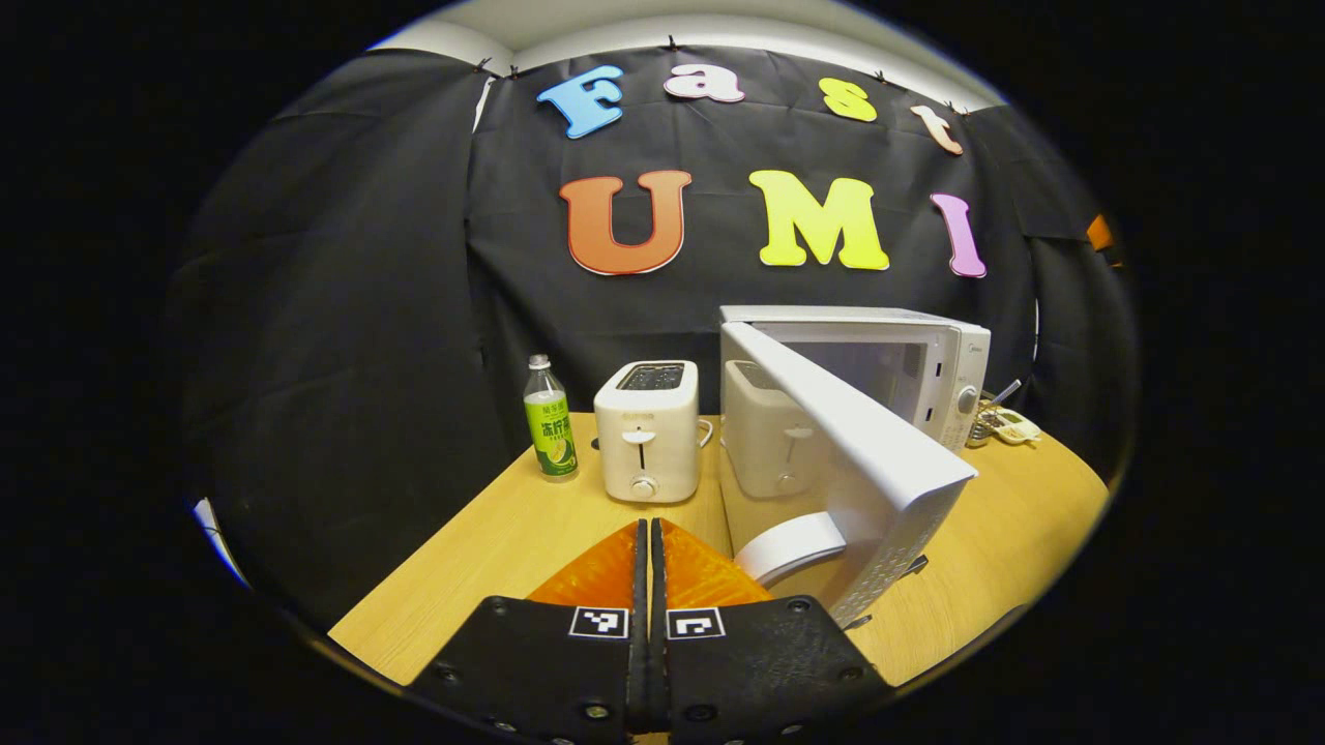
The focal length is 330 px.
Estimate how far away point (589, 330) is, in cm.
73.5
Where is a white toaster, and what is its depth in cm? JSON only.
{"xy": [646, 401], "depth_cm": 37.1}
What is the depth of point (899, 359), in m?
0.434
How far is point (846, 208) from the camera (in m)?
0.646
